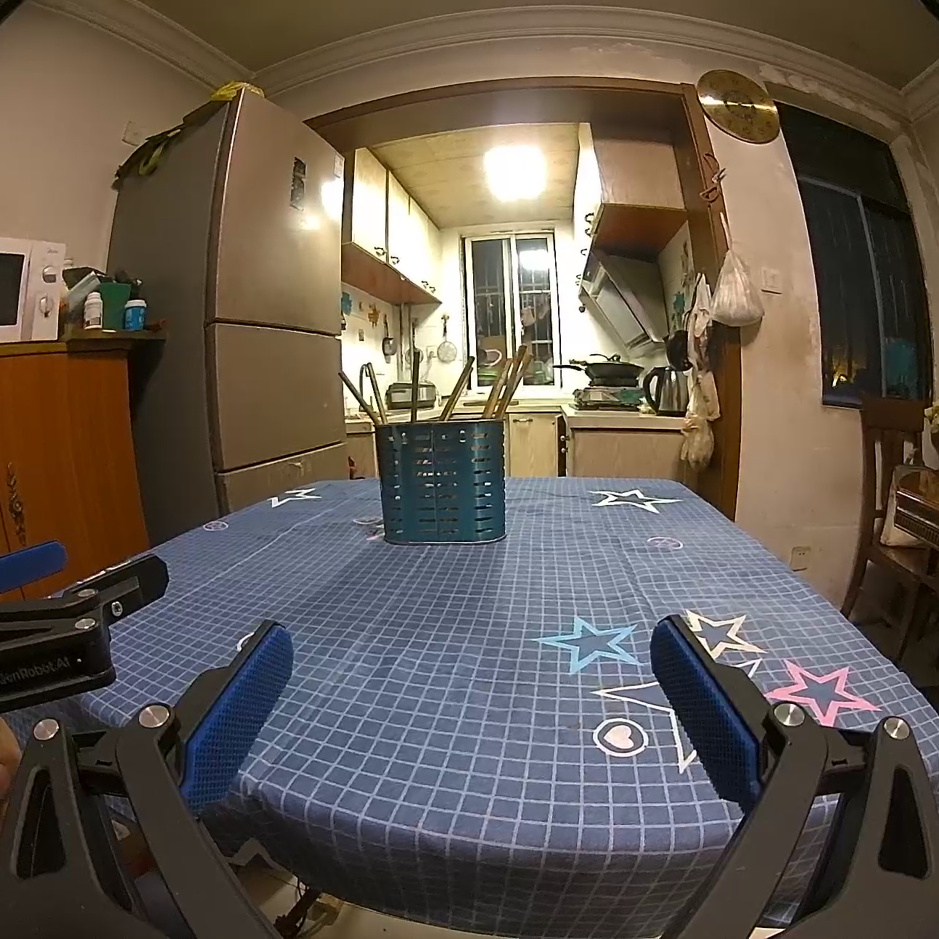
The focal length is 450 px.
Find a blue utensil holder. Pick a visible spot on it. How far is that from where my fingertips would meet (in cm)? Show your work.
Where the fingertips would meet: at (473, 613), depth ≈ 12.9 cm
Blue utensil holder: at (441, 472), depth ≈ 49.8 cm
Ahead = object depth - fingertip depth = 49.8 - 12.9 = 36.9 cm
Right of the fingertips ≈ -3.3 cm
Down from the fingertips ≈ -5.6 cm
Total distance = √(ahead² + right² + down²) = √(36.9² + (-3.3)² + (-5.6)²) = 37.5 cm
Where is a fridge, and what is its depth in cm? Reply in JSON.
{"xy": [227, 233], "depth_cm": 80.8}
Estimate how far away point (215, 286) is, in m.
0.82
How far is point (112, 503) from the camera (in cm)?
80.6
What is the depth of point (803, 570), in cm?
132.9
